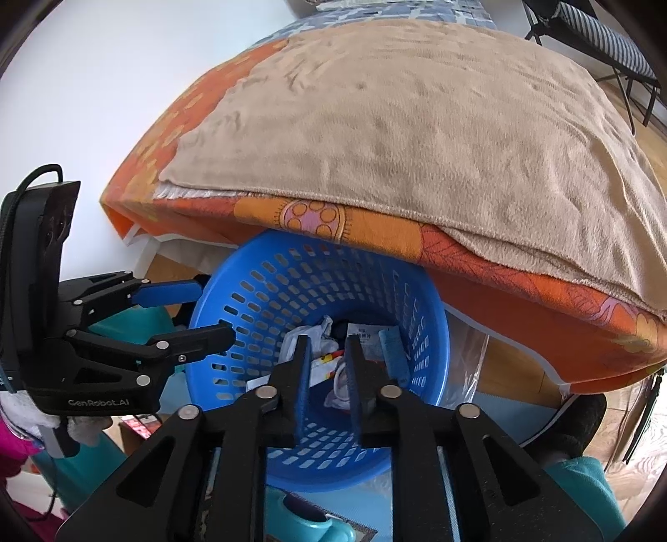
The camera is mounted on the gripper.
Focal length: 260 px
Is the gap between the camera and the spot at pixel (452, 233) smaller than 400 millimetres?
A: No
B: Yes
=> B
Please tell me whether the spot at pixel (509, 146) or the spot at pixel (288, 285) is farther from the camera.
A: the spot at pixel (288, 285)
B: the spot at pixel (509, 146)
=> A
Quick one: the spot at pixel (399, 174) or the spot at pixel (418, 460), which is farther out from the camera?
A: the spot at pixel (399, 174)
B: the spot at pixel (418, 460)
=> A
